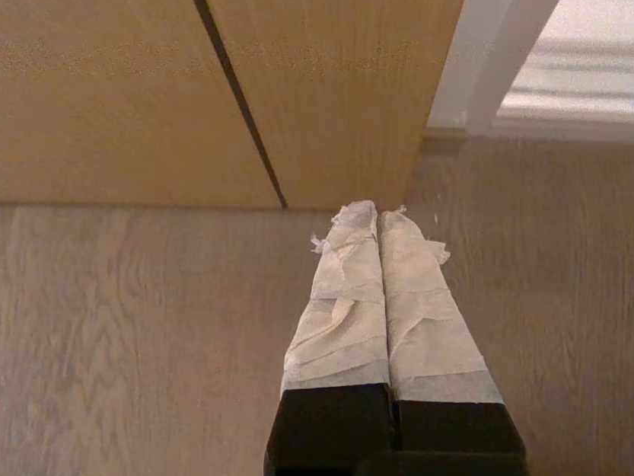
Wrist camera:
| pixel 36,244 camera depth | 710 millimetres |
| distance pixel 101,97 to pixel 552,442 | 630 millimetres |
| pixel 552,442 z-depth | 606 millimetres |
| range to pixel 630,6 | 660 millimetres |
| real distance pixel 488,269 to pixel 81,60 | 530 millimetres |
